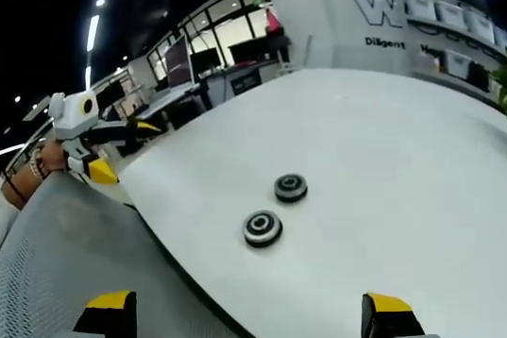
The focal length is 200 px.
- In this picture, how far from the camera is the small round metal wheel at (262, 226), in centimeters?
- 21.4 cm
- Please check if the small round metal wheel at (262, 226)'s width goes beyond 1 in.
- yep
